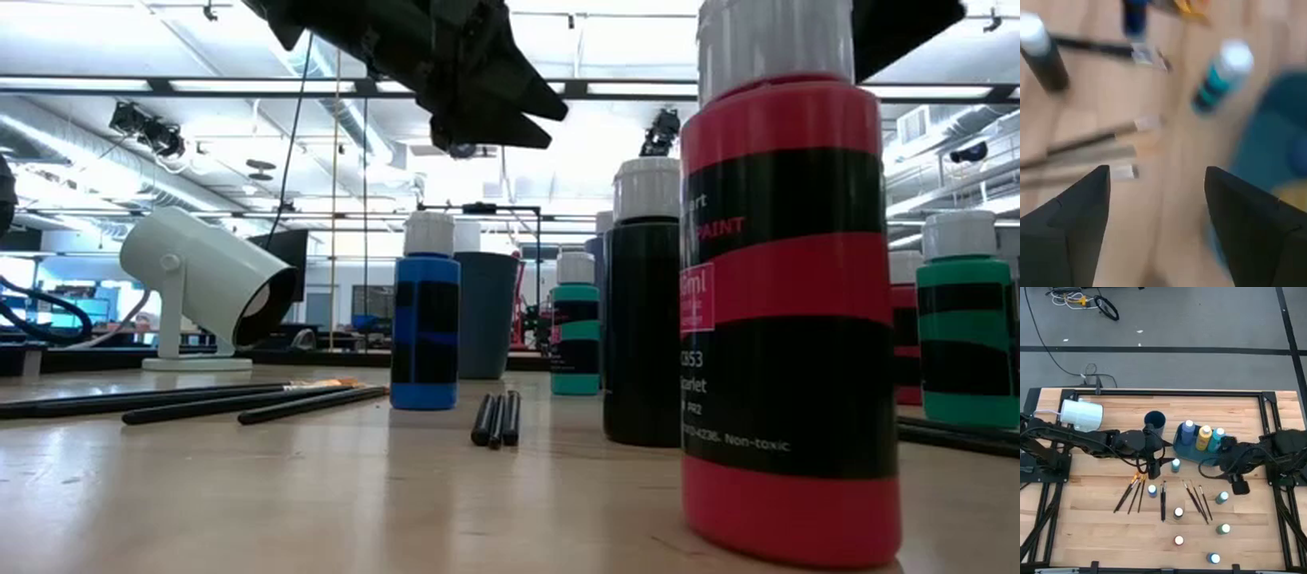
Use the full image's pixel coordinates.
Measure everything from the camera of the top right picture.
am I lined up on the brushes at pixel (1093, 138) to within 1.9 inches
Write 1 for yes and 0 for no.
0
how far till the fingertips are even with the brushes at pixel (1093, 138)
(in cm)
17.9
